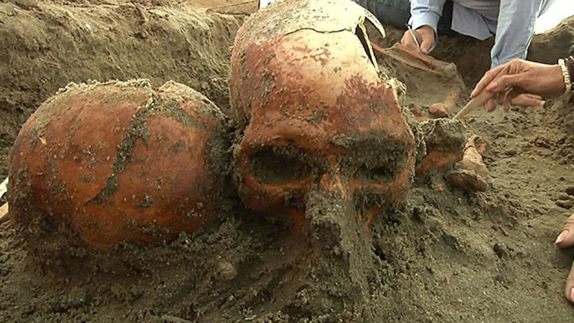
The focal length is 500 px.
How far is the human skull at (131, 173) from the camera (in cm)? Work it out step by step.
Edge pixels: (9, 162), (225, 162)
Actual span ≈ 13.6 cm
Span in the image = 225 − 9 = 216 px
Distance from the camera = focal length × actual span / span in the image = 500 × 13.6 / 216 = 31.5 cm
